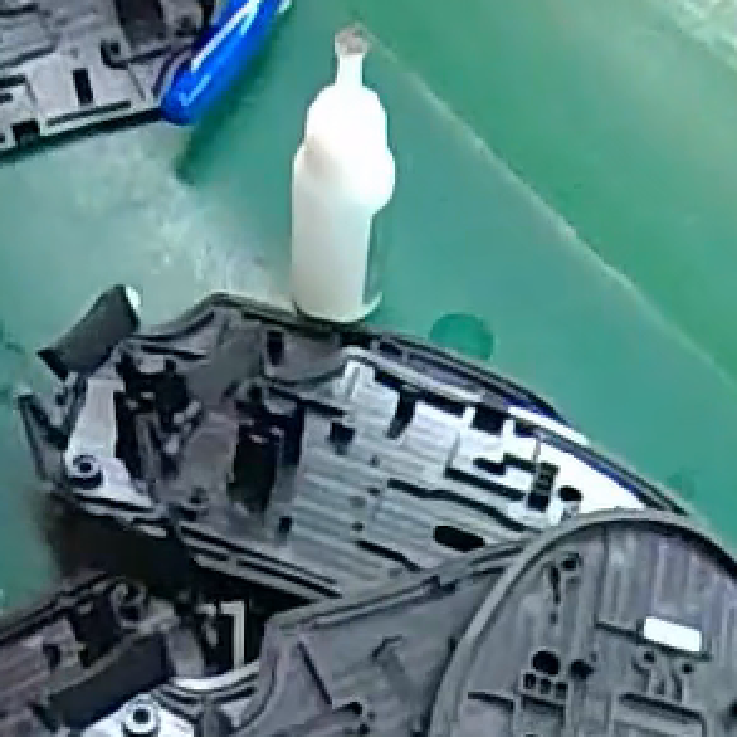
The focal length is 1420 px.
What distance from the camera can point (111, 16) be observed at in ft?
1.264

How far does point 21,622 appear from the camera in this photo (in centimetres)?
28.2

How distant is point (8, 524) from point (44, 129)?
11.1 cm

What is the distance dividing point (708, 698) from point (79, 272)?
18.4 centimetres

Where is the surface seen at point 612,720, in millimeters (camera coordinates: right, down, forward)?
(42, 61, 243)

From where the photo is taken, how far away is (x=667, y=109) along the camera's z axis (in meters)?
0.390

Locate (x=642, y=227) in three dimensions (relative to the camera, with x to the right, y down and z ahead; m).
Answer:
(0.073, -0.037, 0.374)

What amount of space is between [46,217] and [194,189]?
37mm

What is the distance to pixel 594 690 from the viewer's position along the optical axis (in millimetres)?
246

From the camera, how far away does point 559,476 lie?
298 mm

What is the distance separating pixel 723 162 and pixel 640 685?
0.584 ft

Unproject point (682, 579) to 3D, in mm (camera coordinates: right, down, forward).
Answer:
(59, 40, 263)

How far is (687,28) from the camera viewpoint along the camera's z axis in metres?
0.398

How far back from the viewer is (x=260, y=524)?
0.281 metres

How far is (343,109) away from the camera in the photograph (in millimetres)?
290

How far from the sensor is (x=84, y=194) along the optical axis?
0.357m

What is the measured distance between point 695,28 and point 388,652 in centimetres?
23.1
